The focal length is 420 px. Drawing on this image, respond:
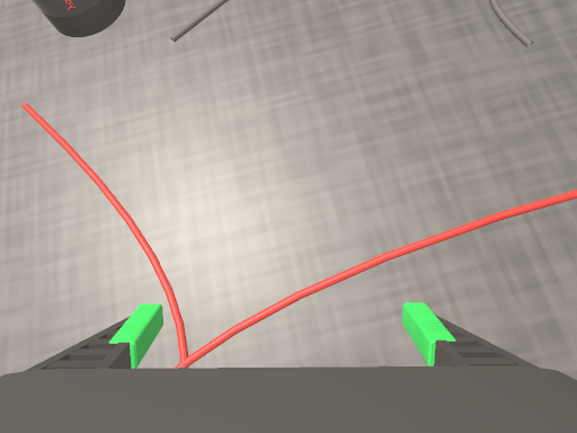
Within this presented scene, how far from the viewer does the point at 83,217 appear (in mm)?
202

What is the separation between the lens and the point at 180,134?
21.1 centimetres

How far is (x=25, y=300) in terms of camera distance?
19.1 centimetres

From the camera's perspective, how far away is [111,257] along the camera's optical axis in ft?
0.632

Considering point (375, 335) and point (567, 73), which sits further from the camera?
point (567, 73)

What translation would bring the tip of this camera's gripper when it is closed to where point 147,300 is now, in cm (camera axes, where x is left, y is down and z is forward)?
(6.0, 0.6, 5.0)

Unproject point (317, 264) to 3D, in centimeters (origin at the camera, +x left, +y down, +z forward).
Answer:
(-1.2, 2.0, 17.9)

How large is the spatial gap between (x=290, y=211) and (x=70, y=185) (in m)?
0.111

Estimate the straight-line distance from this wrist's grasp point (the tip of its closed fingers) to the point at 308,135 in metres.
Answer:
0.098

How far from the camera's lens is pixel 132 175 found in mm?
206

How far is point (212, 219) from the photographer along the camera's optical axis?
193mm

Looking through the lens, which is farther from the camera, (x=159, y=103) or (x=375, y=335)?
(x=159, y=103)

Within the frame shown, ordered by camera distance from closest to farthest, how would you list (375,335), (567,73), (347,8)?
(375,335) < (567,73) < (347,8)

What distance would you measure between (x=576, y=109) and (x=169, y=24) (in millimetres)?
210

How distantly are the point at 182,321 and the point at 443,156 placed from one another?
0.134 metres

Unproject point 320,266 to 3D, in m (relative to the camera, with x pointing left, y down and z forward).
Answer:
(-0.014, 0.021, 0.179)

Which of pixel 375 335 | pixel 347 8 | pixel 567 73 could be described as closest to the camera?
pixel 375 335

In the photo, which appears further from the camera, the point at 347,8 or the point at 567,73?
the point at 347,8

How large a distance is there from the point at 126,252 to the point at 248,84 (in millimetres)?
102

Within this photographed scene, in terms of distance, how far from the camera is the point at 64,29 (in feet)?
0.784

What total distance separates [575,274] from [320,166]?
0.365 feet

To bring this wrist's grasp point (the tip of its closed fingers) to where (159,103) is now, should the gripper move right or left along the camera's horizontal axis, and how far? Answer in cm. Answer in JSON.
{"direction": "left", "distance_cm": 6.5}

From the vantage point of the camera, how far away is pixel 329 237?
18.3 centimetres

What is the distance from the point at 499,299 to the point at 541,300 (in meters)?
0.015

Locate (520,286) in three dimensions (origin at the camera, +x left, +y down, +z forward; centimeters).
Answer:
(-9.1, 2.8, 16.6)

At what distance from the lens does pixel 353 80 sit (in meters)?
0.209
